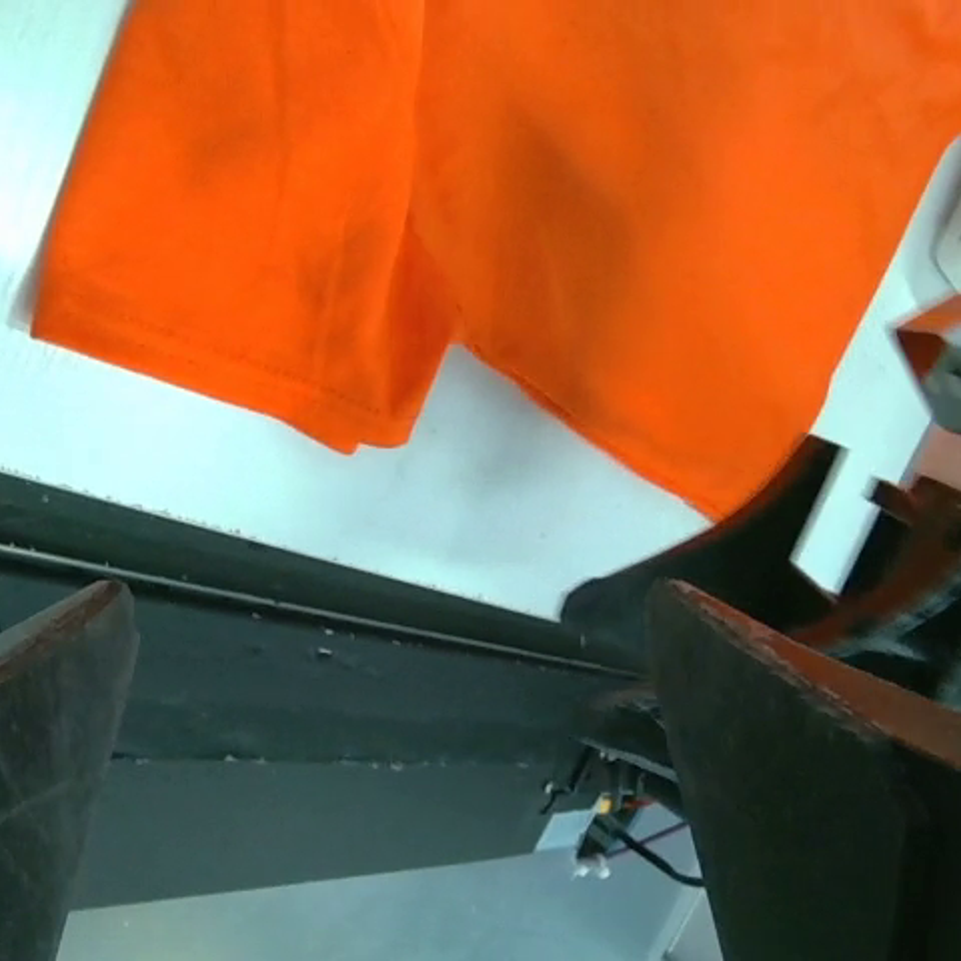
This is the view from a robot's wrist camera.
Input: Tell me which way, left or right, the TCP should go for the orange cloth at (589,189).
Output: Going by the photo, right.
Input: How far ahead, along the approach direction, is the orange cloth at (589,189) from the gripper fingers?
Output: About 25.2 centimeters.
